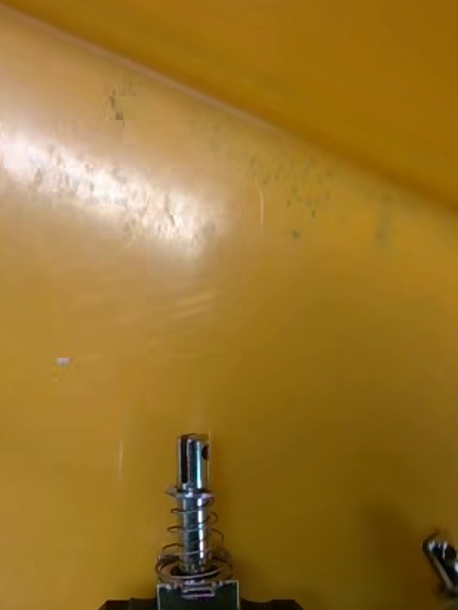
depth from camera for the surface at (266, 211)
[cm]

10.7 cm

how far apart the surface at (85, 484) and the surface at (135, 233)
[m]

0.047 m

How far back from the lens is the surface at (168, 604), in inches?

3.6 in

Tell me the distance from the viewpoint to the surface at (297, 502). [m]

0.104 m

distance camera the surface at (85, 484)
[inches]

4.1 in

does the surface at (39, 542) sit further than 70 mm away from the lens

yes

